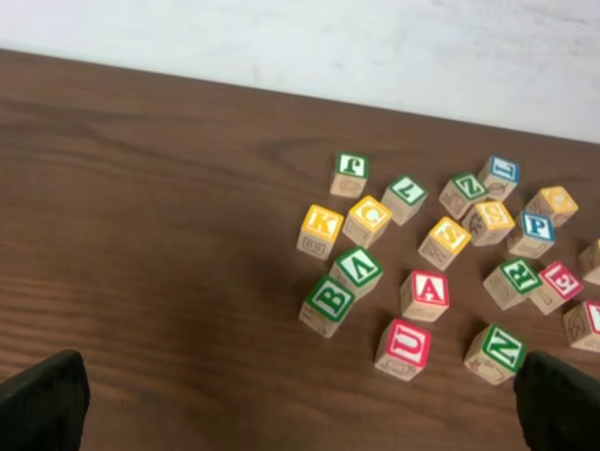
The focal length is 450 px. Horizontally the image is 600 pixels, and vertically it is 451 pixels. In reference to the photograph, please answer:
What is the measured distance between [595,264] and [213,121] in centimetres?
40.0

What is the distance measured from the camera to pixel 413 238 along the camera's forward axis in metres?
0.42

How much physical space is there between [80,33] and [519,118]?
51.4 centimetres

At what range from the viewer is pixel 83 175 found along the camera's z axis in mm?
407

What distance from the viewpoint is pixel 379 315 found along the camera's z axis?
1.217 ft

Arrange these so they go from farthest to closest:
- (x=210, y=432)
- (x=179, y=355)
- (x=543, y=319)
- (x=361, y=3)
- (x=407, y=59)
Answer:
(x=407, y=59), (x=361, y=3), (x=543, y=319), (x=179, y=355), (x=210, y=432)

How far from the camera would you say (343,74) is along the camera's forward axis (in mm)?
501

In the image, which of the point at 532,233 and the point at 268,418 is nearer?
the point at 268,418

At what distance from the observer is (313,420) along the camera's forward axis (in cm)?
31.6

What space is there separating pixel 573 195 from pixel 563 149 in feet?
0.26

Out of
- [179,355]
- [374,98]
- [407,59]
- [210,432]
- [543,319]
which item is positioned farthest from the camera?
[374,98]

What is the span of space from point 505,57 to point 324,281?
325mm

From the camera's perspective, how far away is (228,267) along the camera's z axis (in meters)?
0.38

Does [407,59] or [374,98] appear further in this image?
[374,98]

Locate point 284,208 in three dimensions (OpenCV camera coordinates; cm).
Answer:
(-1.4, -1.6, 42.1)

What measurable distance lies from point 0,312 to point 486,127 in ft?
1.73

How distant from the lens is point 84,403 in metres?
0.10

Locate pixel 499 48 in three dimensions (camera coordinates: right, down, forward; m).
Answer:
(0.210, -0.186, 0.465)

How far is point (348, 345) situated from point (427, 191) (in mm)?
165

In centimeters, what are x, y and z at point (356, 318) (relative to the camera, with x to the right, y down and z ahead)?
(4.6, 7.6, 36.6)

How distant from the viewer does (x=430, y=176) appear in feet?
1.56

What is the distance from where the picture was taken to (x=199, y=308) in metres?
0.35

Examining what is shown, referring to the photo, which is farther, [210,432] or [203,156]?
[203,156]
